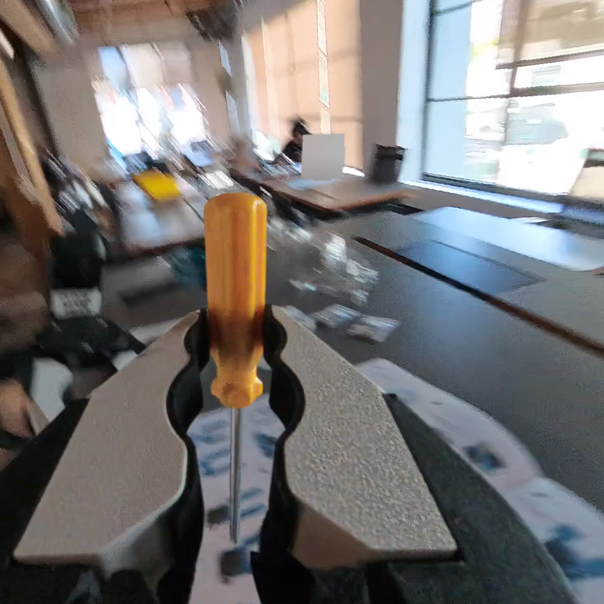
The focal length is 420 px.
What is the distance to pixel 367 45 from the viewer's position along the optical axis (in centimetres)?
530.6

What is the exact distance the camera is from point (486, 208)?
14.452 ft

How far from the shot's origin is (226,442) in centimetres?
39.2

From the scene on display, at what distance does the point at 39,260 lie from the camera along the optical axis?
3.47 meters

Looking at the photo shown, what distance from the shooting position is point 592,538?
0.965 feet

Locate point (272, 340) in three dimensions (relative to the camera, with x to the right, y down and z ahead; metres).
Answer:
(-0.010, 0.012, 0.119)

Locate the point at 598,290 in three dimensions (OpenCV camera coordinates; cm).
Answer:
(38.3, -0.5, 63.9)

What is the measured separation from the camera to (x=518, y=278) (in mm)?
701

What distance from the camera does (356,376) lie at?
0.332 ft

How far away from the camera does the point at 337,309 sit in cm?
64.6

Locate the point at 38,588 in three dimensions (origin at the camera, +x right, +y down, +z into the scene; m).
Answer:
(-0.037, 0.040, 0.050)

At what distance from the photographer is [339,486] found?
0.236 feet

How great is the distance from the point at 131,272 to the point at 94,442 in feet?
2.87
